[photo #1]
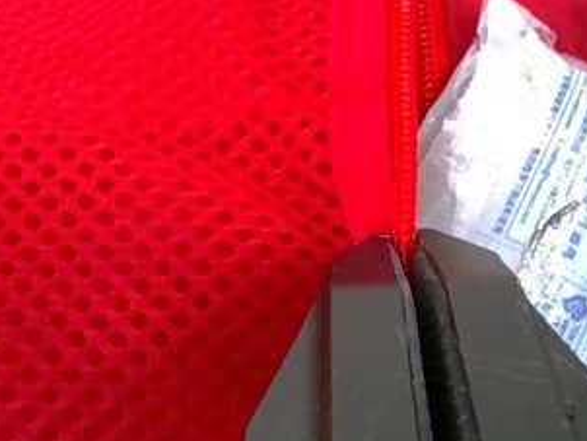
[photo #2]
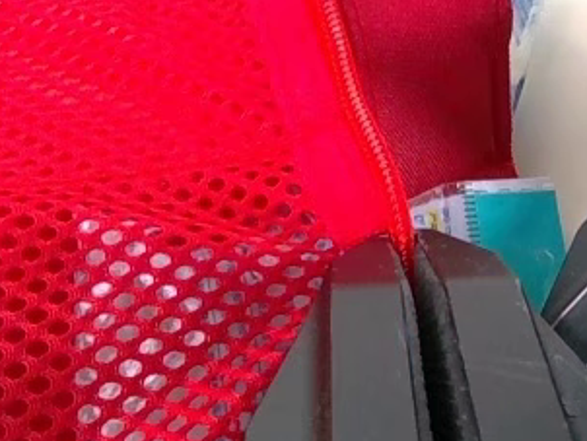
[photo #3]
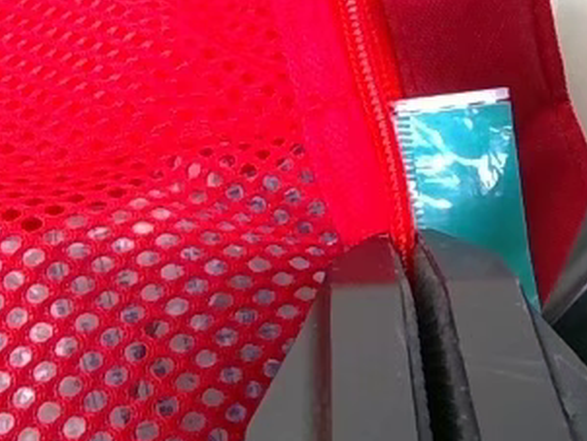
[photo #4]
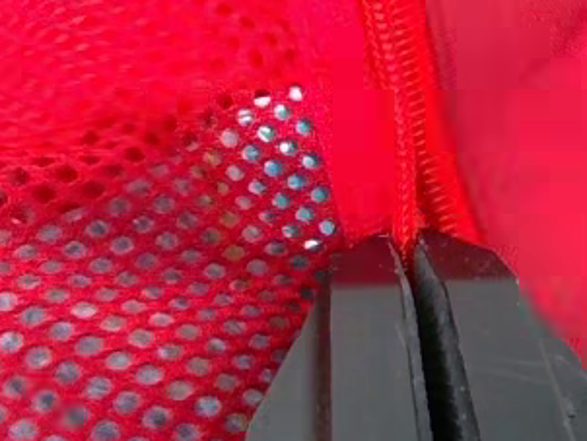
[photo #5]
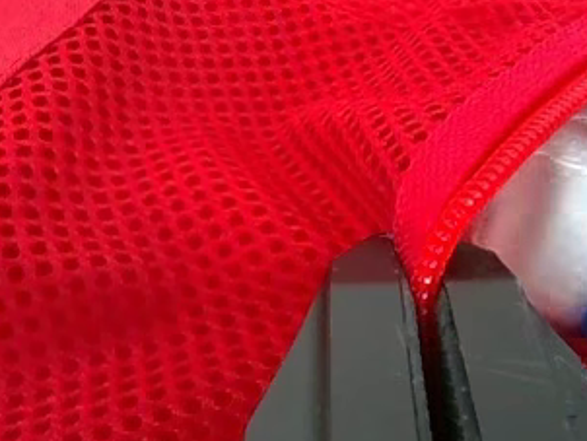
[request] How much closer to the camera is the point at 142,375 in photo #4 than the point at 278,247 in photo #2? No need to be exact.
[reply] 2 cm.
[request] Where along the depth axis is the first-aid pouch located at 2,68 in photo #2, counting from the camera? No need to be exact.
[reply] 14 cm.
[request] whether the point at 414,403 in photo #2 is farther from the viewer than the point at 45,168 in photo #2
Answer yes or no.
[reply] No.
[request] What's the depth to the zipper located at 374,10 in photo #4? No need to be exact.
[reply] 10 cm.
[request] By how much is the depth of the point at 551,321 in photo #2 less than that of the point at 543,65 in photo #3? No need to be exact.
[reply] 5 cm.
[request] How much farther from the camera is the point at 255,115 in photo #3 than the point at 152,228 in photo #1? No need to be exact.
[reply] 2 cm.
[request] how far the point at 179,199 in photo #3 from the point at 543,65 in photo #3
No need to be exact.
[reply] 8 cm.
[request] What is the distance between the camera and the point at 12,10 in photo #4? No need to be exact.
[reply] 12 cm.
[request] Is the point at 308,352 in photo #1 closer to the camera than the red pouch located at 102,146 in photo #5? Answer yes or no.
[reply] Yes.
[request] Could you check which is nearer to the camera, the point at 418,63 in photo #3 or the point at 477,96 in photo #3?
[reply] The point at 477,96 in photo #3.
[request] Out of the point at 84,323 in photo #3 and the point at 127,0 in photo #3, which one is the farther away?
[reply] The point at 127,0 in photo #3.
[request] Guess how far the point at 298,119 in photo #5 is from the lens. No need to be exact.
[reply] 13 cm.
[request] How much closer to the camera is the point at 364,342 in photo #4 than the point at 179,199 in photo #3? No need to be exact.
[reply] 5 cm.
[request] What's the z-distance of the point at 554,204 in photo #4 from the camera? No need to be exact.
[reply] 11 cm.
